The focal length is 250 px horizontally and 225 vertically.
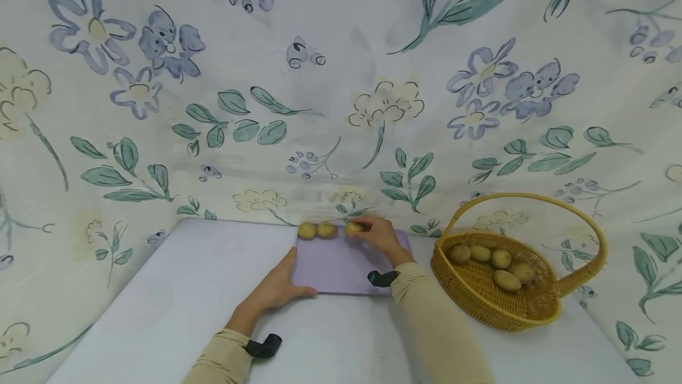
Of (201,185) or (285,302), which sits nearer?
(285,302)

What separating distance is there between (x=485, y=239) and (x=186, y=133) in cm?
74.1

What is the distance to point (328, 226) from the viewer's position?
66.4cm

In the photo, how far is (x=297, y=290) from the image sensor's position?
50.2cm

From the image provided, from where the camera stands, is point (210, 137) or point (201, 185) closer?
point (210, 137)

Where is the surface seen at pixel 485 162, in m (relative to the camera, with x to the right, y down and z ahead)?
(0.286, -0.069, 0.529)

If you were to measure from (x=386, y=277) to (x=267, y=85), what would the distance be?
1.455ft

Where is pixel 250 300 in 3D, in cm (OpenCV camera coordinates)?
(-17.2, 21.1, 44.7)

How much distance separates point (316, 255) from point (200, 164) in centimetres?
34.8

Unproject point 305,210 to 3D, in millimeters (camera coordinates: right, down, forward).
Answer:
(-111, 52, 656)

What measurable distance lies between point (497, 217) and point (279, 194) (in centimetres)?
54.5

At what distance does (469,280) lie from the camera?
59.8cm

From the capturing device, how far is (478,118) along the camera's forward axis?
47.0 cm

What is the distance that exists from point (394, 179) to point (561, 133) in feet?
1.065

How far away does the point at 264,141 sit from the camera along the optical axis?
0.498m

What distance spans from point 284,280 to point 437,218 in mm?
412

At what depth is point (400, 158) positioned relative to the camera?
0.522 meters

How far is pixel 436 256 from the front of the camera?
594 millimetres

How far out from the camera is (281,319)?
1.574ft

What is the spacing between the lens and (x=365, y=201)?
2.069ft

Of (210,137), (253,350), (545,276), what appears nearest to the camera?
(253,350)

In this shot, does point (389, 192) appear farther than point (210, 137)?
Yes

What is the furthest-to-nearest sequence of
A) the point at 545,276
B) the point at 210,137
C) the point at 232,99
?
the point at 545,276, the point at 210,137, the point at 232,99
